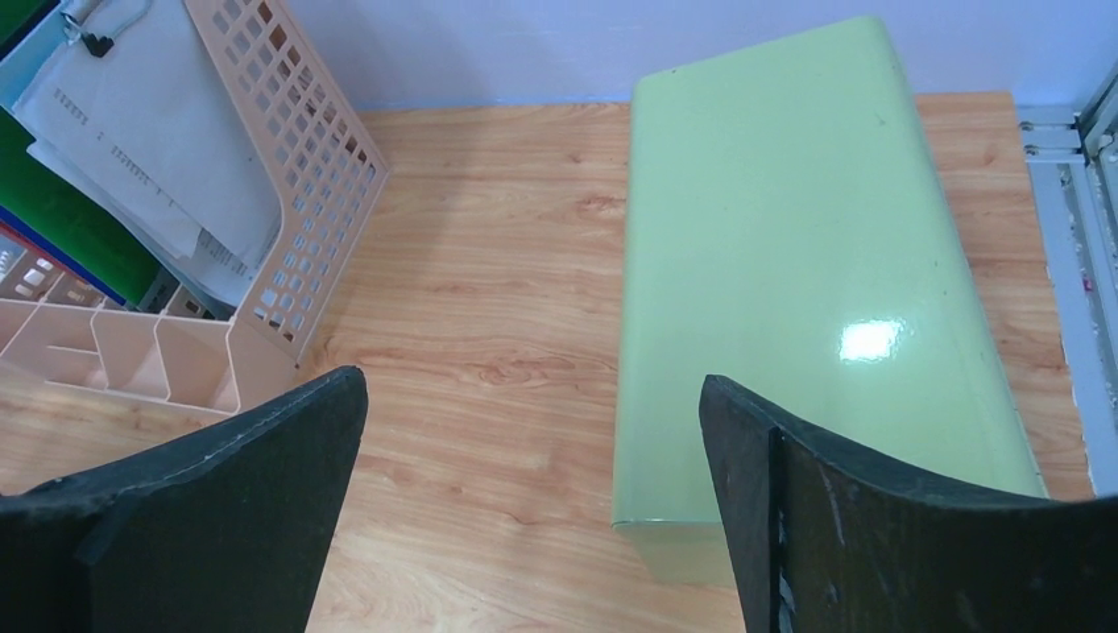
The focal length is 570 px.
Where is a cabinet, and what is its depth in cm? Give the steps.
Position in the image: (791, 264)
Edge pixels: (620, 350), (963, 252)
Span in the image = sqrt((963 - 620)^2 + (350 - 252)^2) = 357 px
Actual span: about 15.0 cm
Depth = focal length * actual span / span in the image = 570 * 15.0 / 357 = 23.9 cm
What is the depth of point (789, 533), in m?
0.092
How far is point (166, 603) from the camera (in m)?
0.074
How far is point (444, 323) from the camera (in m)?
0.524
